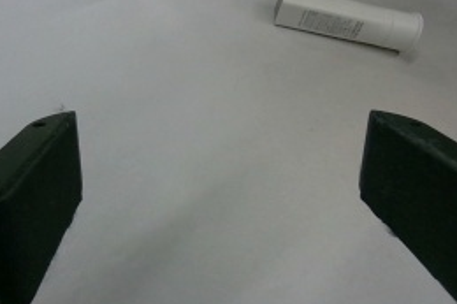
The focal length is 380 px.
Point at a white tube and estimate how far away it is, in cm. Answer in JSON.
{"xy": [347, 18], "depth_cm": 23.7}
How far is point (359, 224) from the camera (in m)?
0.17
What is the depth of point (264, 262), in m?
0.15
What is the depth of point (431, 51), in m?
0.26
